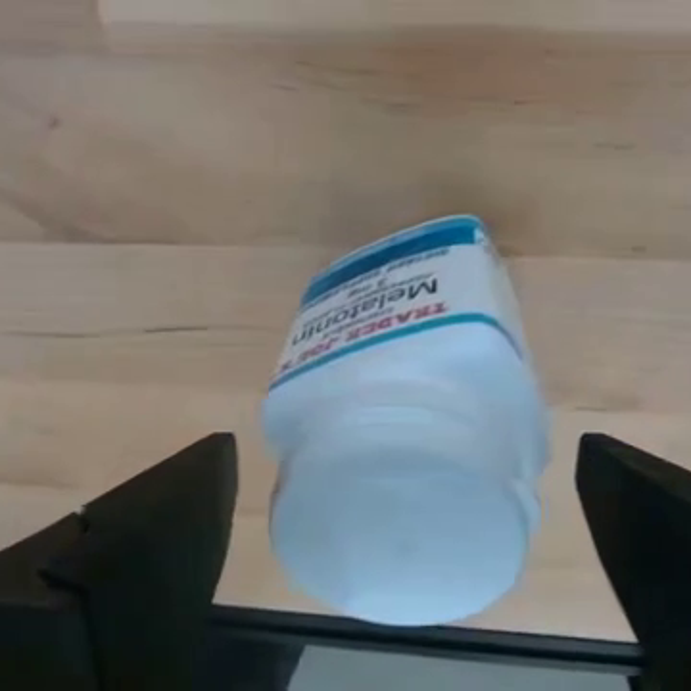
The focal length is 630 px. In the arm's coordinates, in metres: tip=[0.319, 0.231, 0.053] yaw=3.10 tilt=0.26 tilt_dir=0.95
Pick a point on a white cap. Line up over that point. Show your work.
White cap: pixel (402, 507)
Going straight down, the gripper lands at: (416, 455)
Gap right in the image ≈ -0.001 m
Gap up in the image ≈ 0.011 m, ignoring height (the point only appears below the landing spot because of the viewpoint)
Image right, in the arm's axes = (cos(yaw), sin(yaw)) = (cos(3.10), sin(3.10)) = (-0.999, 0.042)
Image up, in the arm's axes = (-sin(yaw), cos(yaw)) = (-0.042, -0.999)
Move = gap right × image right + gap up × image up = -0.001 × (-0.999, 0.042) + 0.011 × (-0.042, -0.999) = (0.001, -0.011) m
Target = tip + move = (0.319, 0.231) + (0.001, -0.011) = (0.320, 0.220) m
Length of the move = √(0.001² + (-0.011)²) = 0.011 m
Lined up to begin with (within 0.02 m)? 0.011 < 0.02, so yes
